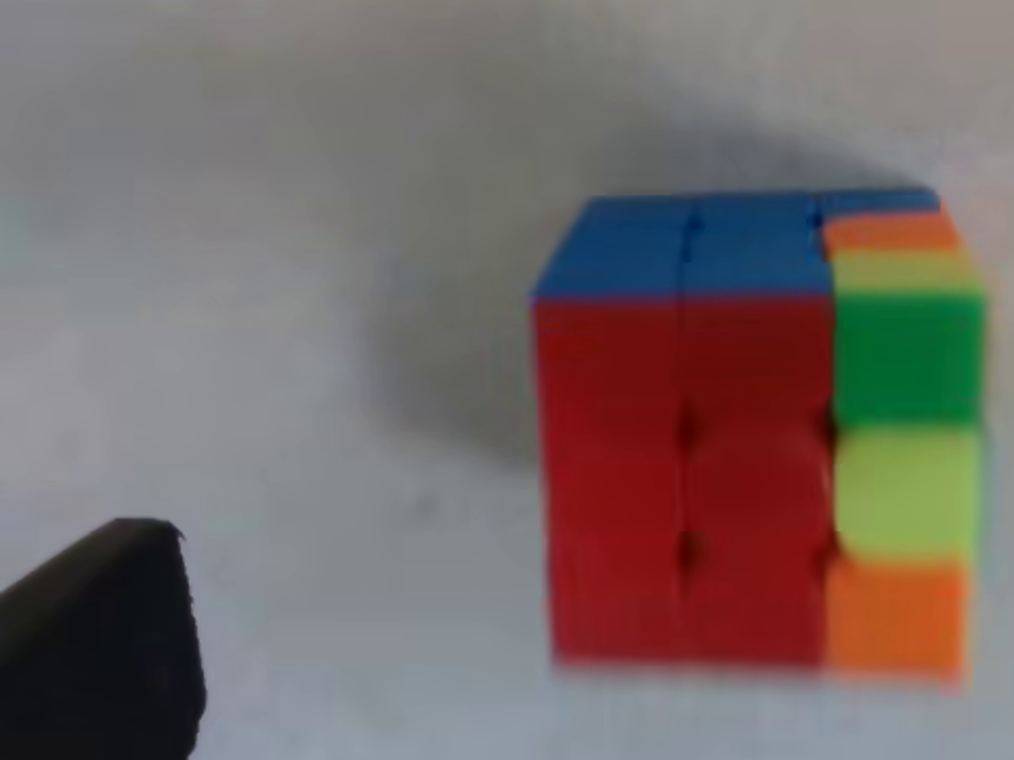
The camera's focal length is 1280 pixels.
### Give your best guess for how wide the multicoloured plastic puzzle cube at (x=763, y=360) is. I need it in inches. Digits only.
2.0

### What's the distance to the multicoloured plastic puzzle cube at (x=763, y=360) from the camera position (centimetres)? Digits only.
14.7

